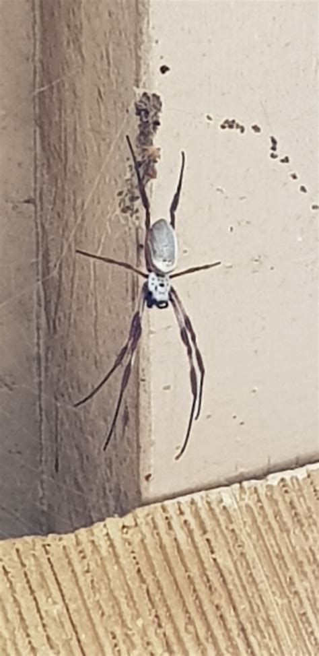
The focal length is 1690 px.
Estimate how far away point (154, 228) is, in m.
0.419
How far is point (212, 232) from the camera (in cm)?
43.2
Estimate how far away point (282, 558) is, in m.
0.449
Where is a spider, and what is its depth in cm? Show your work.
Location: (158, 297)
Edge pixels: (128, 138), (177, 458)
Apparent size = √((177 − 128)² + (458 − 138)²) = 324 px
Actual size ≈ 8.1 cm
Depth = focal length × actual size ÷ apparent size = 1690 × 8.1 ÷ 324 = 42.2 cm
